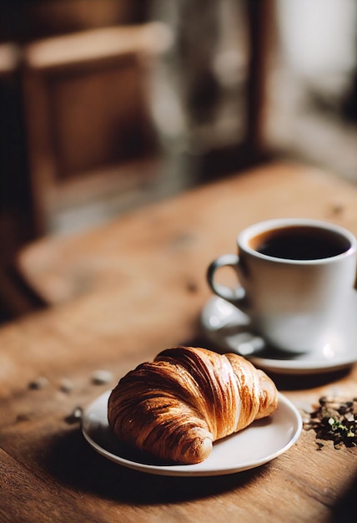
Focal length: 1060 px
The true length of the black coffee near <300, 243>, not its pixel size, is 3.2 inches.
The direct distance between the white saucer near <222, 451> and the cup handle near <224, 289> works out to 7.6 inches.
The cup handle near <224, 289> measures 1.1 inches across.
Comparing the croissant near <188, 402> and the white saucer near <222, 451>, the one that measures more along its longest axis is the white saucer.
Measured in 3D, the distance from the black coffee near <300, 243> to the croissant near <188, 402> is 8.2 inches.
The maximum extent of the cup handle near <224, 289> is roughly 1.9 inches.
